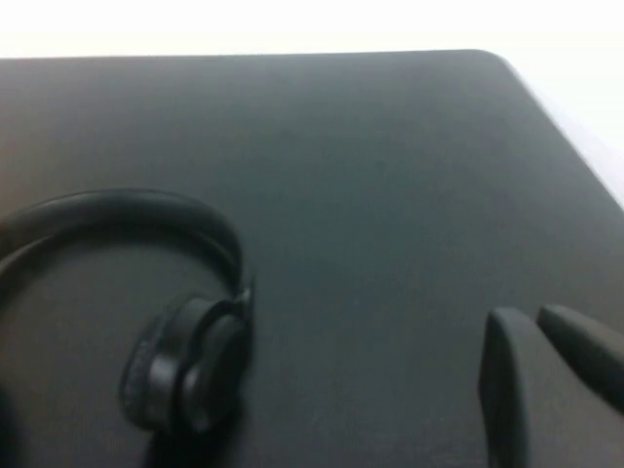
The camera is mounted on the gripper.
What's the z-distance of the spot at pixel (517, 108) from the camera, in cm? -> 57.5 cm
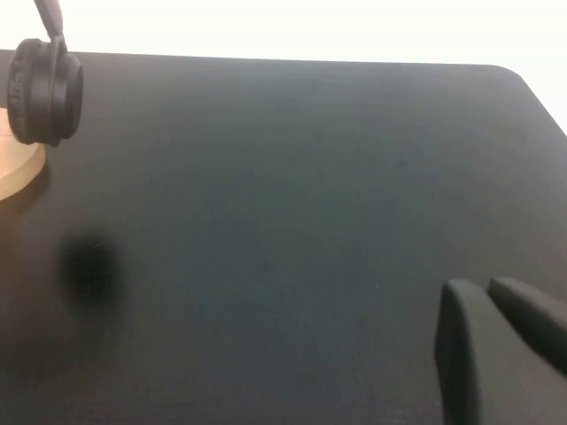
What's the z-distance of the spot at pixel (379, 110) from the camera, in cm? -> 56.2 cm
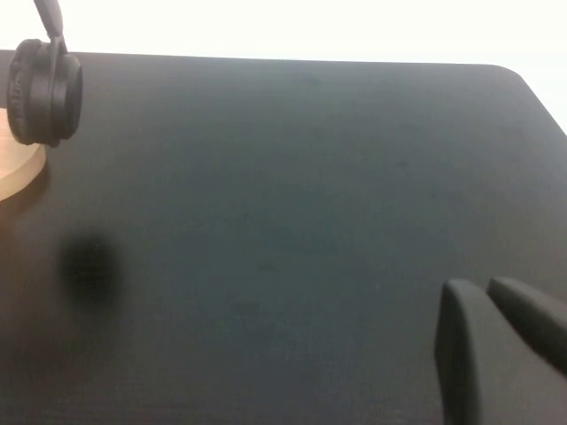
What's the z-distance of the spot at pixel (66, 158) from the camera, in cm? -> 46.2 cm
